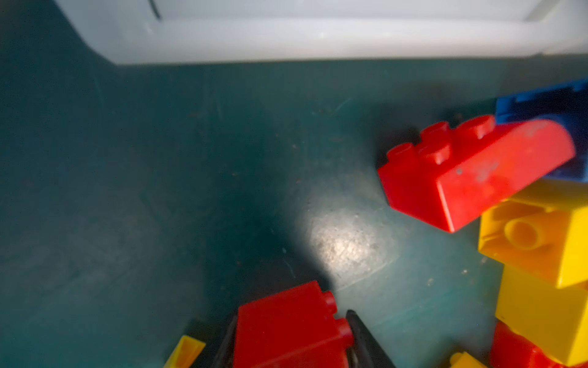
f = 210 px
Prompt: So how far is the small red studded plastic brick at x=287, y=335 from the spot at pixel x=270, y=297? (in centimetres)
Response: 2.2cm

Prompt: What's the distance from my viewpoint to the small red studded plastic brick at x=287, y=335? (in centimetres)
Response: 7.4cm

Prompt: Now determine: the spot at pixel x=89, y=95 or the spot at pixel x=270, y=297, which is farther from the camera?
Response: the spot at pixel x=270, y=297

